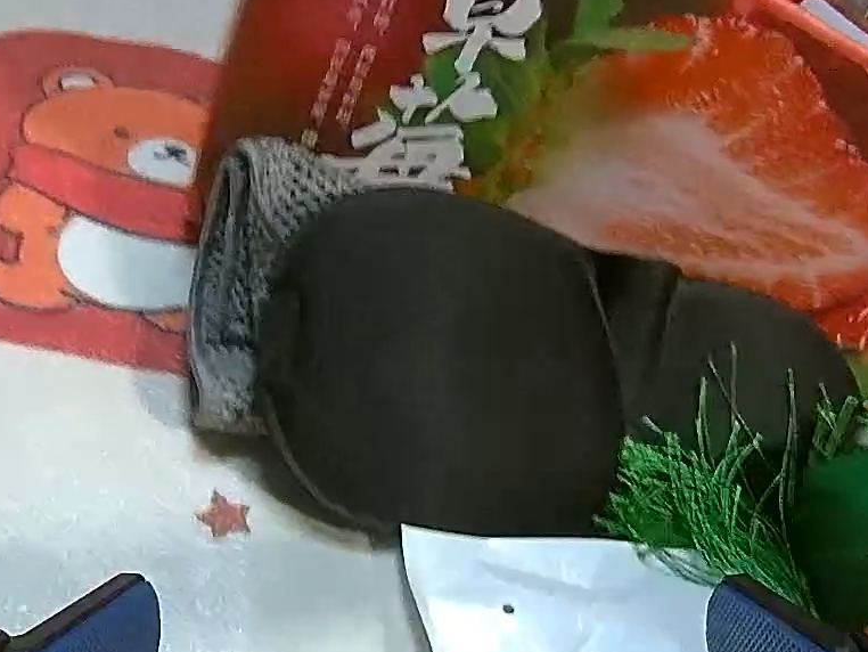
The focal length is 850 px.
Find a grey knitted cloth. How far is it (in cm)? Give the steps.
Position in the image: (271, 185)
Edge pixels: (192, 412), (304, 148)
Size in pixels = sqrt((304 - 192)^2 + (412 - 148)^2) = 287 px
True size ≈ 7.9 cm
Depth = focal length * true size / size in pixels = 850 * 7.9 / 287 = 23.4 cm
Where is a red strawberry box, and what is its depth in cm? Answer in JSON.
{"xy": [467, 9], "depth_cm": 21.5}
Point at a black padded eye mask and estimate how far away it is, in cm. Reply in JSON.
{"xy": [455, 369], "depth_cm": 22.2}
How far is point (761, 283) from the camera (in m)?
0.294
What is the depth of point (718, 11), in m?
0.220
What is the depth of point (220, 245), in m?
0.231
